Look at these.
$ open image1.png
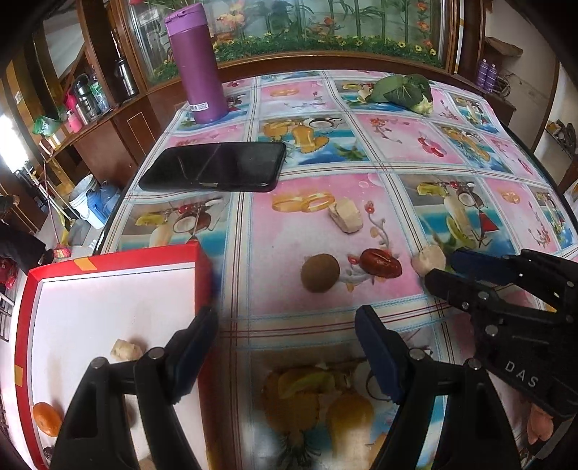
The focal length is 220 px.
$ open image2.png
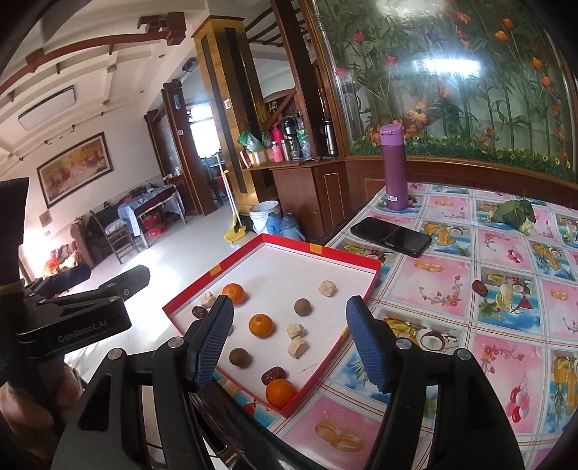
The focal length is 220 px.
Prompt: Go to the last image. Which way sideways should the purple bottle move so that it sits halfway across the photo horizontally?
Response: Left

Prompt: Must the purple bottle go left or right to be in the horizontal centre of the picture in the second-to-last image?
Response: Right

